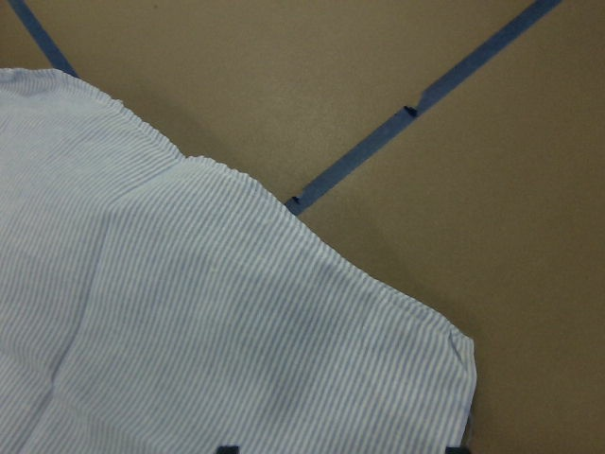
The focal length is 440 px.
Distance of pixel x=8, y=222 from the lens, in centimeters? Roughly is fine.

Approx. 20 centimeters

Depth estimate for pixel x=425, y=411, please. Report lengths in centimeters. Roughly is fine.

Approx. 16 centimeters

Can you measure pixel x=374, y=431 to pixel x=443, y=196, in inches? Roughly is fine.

Approx. 4 inches

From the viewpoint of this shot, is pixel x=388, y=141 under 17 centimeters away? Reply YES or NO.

NO

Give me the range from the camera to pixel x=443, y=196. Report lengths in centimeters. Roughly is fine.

Approx. 20 centimeters

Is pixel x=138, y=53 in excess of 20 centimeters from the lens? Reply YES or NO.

YES

